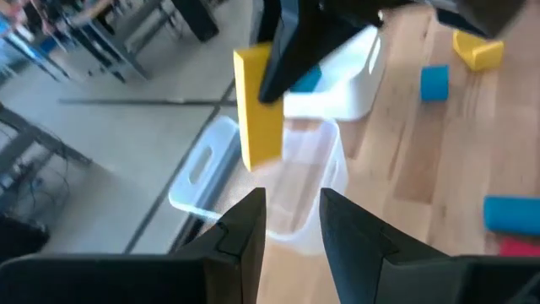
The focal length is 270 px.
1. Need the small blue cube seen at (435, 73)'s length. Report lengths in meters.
0.043 metres.
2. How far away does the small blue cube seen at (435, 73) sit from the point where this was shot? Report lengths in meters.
I'd say 0.334 metres.
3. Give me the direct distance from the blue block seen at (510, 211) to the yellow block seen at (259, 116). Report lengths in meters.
0.222 metres
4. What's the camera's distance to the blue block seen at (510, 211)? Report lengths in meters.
Around 0.224 metres.
